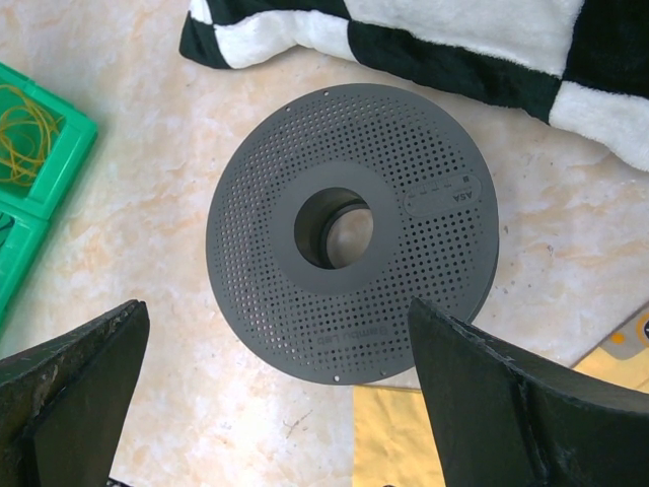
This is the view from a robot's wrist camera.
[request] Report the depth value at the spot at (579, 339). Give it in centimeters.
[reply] 28.8 cm
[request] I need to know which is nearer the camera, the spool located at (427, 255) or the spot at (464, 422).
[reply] the spot at (464, 422)
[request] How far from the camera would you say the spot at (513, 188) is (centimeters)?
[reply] 31.7 cm
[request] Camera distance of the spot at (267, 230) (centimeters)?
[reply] 30.7 cm
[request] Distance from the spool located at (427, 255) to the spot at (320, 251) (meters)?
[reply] 0.103 m
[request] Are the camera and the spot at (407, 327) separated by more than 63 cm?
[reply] no
